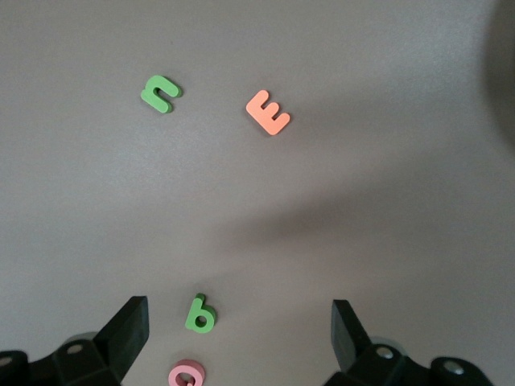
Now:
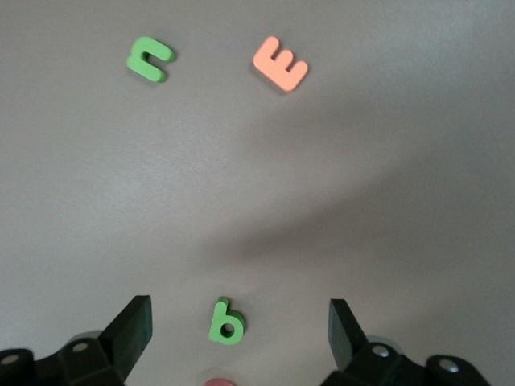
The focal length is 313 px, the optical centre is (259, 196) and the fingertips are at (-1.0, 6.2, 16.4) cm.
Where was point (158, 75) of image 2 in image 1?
[166, 107]
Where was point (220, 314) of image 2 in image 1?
[196, 308]
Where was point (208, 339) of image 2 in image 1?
[184, 327]
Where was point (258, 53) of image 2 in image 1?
[251, 102]
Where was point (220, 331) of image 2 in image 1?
[195, 322]
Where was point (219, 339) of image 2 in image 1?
[193, 328]
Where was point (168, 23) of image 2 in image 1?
[179, 66]
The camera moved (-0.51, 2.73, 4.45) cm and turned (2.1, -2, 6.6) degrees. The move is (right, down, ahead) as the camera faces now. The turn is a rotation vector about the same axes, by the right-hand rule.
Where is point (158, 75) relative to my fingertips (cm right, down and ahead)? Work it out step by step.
Same point in image 1: (166, 107)
Lens distortion: small
Without the rotation = (166, 107) rotated by (-2.1, 2, -6.6) degrees = (170, 130)
Shift in y = 130 - 75 = 55 px
Pixels from centre = 130 - 196 = -66 px
Depth = (focal length * move down - pixels from centre * move ahead) / shift = (313 * 2.73 - (-66) * 4.45) / 55 = (854.49 - (-293.7)) / 55 = 1148.19 / 55 = 20.9 cm
Right of the camera: about -6.9 cm
Down from the camera: about -8.2 cm
Offset = (right, down, depth) - fingertips = (-6.9, -8.2, 20.9) - (-1.0, 6.2, 16.4) = (-5.9, -14.4, 4.5) cm
Between the fingers? no
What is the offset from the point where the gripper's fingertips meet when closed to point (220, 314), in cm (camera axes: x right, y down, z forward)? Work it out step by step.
Same point in image 1: (196, 308)
Lens distortion: small
Without the rotation = (196, 308) rotated by (-2.1, 2, -6.6) degrees = (220, 326)
Shift in y = 326 - 314 = 12 px
Pixels from centre = 326 - 196 = 130 px
Depth = (focal length * move down - pixels from centre * move ahead) / shift = (313 * 2.73 - 130 * 4.45) / 12 = (854.49 - 578.5) / 12 = 275.99 / 12 = 23.0 cm
Right of the camera = (x - centre x) * depth / focal length = (220 - 259) * 23.0 / 313 = -2.9 cm
Down from the camera = (y - centre y) * depth / focal length = (314 - 196) * 23.0 / 313 = 8.7 cm
Offset = (right, down, depth) - fingertips = (-2.9, 8.7, 23.0) - (-1.0, 6.2, 16.4) = (-1.9, 2.5, 6.6) cm
Between the fingers? no
